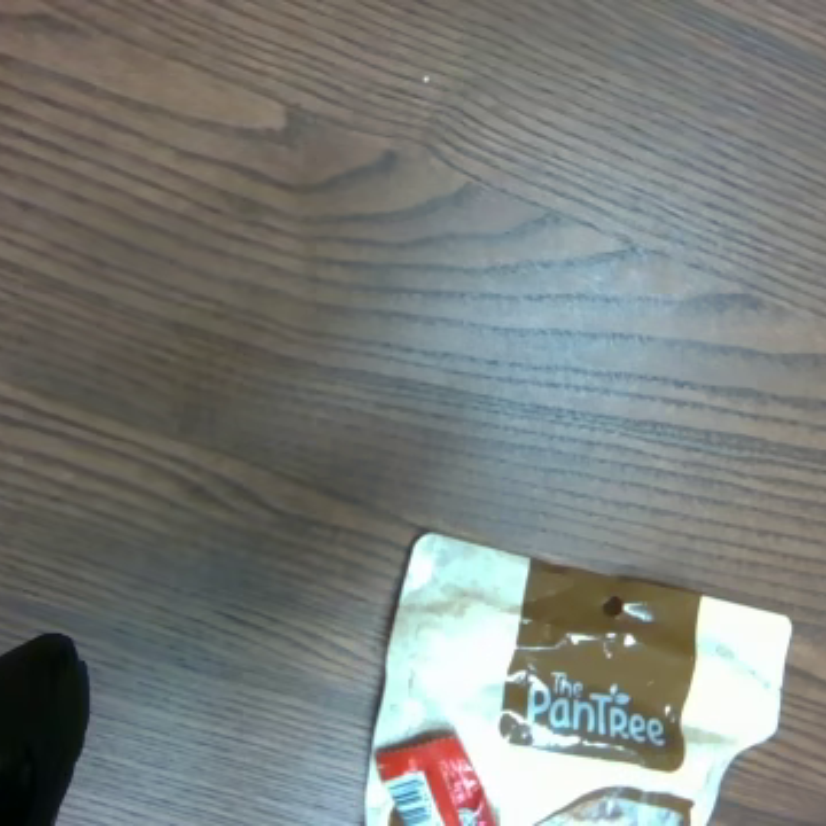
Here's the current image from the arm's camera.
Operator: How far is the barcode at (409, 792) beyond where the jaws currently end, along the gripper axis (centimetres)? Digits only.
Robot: 10.7
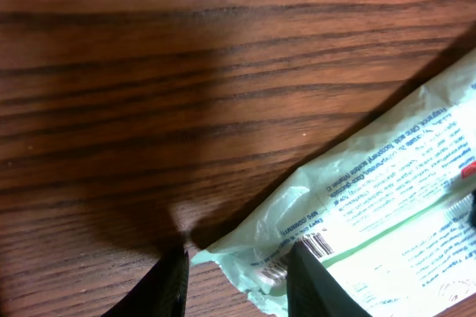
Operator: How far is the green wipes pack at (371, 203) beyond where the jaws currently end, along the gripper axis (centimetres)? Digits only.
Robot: 0.7
